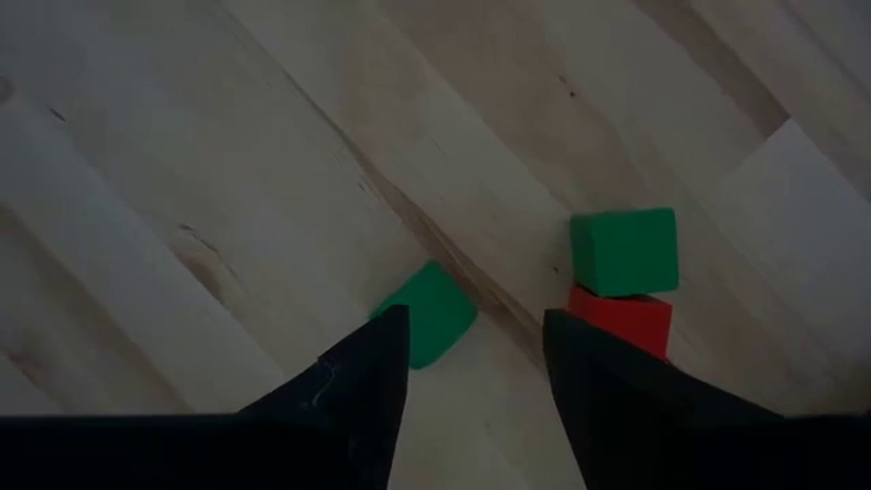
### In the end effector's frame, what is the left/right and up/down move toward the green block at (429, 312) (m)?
0.015 metres left, 0.031 metres down

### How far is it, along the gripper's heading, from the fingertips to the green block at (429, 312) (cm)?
roughly 6.0 centimetres

